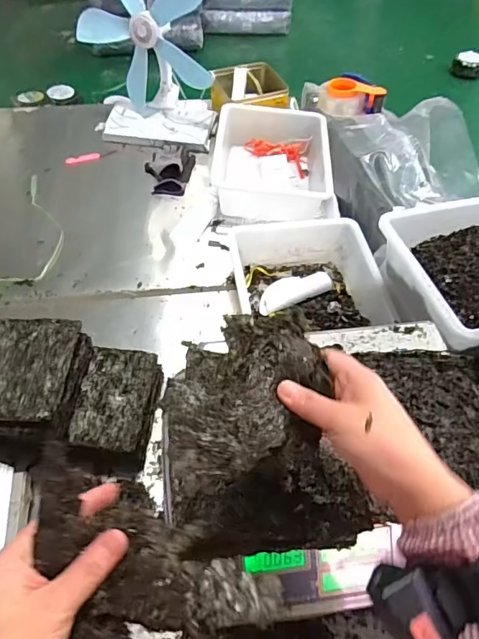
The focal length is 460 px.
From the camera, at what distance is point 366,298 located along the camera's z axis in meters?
0.927

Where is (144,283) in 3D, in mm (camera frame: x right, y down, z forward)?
(-205, -79, 1009)

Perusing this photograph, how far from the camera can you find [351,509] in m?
0.433

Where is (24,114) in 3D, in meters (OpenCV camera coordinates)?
(-0.675, -0.644, 1.456)

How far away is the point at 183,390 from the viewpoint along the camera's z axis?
363mm

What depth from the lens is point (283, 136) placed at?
1266mm

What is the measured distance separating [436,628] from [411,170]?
98.0cm

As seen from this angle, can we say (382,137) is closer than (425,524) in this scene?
No

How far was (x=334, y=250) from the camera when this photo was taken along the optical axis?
101.8 cm

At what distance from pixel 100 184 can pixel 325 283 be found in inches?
27.18

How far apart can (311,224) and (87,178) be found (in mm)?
650

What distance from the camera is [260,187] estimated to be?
1.226 meters

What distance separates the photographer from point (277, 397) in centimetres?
37.1

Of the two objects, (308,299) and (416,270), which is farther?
(308,299)

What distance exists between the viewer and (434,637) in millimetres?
284

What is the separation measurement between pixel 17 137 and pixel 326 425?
1500mm

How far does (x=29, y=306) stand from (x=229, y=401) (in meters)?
0.754

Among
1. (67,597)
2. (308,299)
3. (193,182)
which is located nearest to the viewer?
(67,597)

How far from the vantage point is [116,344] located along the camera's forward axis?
0.899 metres

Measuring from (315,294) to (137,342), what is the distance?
37.2cm

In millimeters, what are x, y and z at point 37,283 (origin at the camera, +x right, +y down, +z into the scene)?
(-438, -77, 1009)

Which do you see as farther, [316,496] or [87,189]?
[87,189]

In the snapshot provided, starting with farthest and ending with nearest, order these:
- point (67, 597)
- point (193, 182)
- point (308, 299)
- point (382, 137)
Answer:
point (193, 182)
point (382, 137)
point (308, 299)
point (67, 597)
